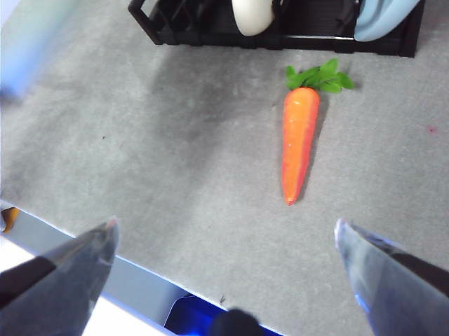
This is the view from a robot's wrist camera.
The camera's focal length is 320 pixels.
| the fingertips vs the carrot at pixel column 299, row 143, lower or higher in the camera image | Lower. |
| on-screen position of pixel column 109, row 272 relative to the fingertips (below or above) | Below. |
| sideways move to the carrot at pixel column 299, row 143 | 3.2 in to the right. |
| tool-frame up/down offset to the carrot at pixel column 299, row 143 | 1.3 in down. |
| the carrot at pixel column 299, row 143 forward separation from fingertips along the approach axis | 9.2 in. |
